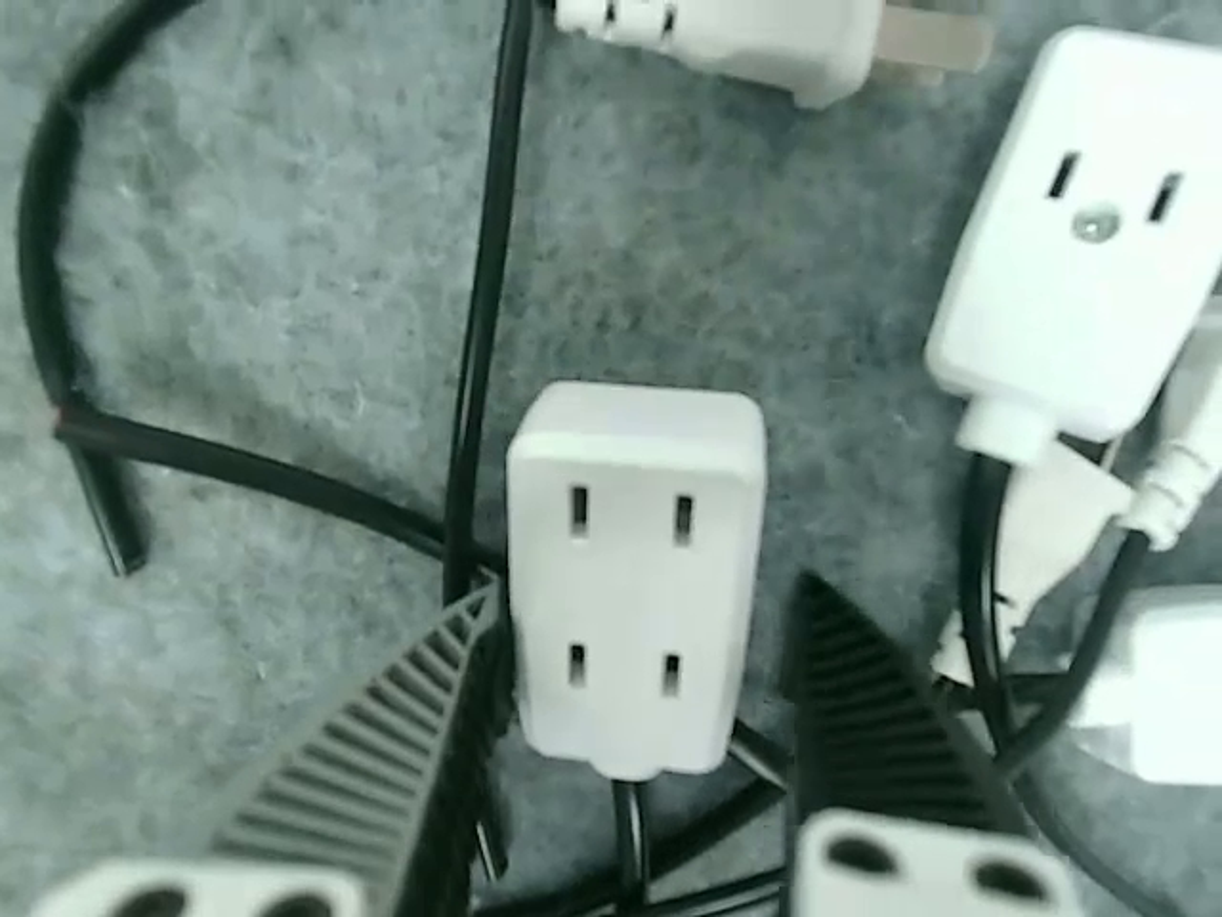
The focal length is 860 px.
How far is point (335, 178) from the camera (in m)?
0.12
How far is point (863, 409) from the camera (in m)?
0.14
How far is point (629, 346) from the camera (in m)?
0.13
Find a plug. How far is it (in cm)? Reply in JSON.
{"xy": [638, 482], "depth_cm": 10.1}
